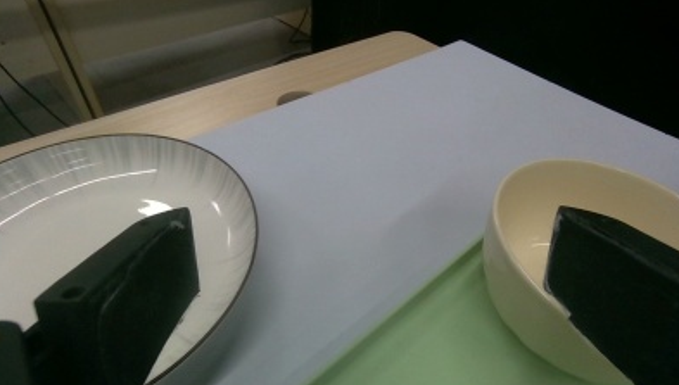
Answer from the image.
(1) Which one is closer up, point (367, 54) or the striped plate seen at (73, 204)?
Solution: the striped plate seen at (73, 204)
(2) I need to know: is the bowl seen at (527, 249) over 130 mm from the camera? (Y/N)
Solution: Y
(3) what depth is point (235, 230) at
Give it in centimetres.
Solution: about 21.8 cm
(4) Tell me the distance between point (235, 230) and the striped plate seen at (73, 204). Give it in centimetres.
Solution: about 10.9 cm
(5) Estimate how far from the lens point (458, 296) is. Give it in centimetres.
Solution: about 21.7 cm
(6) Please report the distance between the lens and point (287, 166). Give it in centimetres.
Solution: about 28.5 cm
